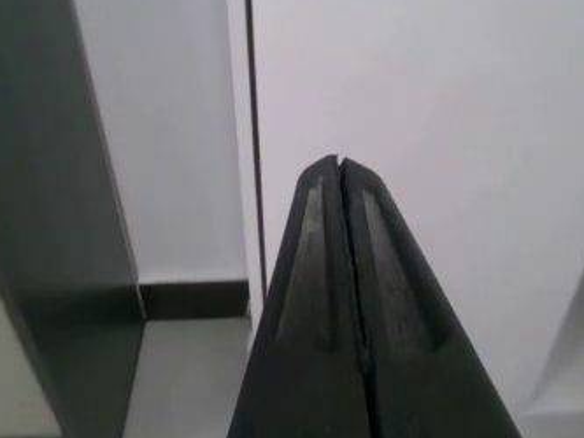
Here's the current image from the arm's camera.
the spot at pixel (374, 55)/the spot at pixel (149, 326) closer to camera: The spot at pixel (374, 55).
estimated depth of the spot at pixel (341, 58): 32 centimetres.
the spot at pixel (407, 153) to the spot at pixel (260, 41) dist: 12 centimetres.
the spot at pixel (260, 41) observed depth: 31 centimetres.
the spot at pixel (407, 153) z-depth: 36 centimetres.
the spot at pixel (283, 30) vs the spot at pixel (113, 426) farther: The spot at pixel (113, 426).
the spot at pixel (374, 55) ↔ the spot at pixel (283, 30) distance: 5 centimetres.
